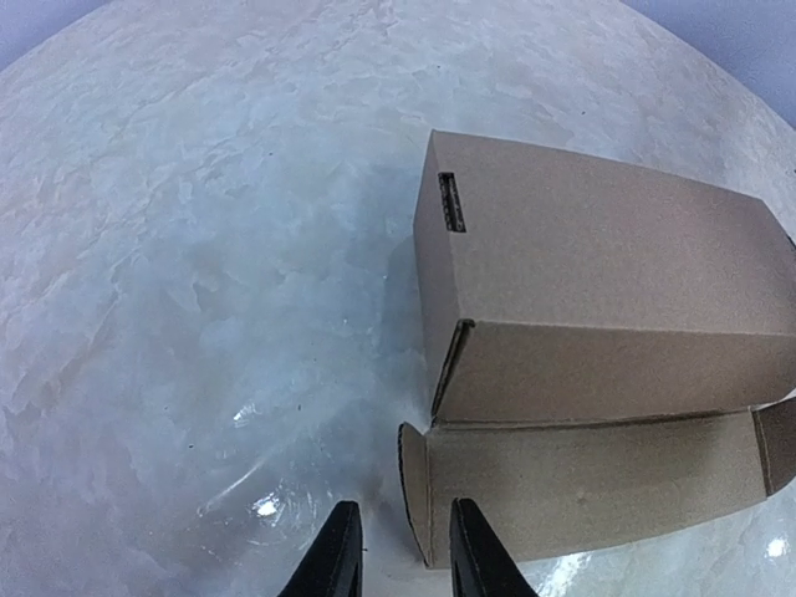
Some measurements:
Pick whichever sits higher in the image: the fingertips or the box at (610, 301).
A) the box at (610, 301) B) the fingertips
A
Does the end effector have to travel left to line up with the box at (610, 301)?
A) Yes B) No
B
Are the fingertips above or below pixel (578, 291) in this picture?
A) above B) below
B
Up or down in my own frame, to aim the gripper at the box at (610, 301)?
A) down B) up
B
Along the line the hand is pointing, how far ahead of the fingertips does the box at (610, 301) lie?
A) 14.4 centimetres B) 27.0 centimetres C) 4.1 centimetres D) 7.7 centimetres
C
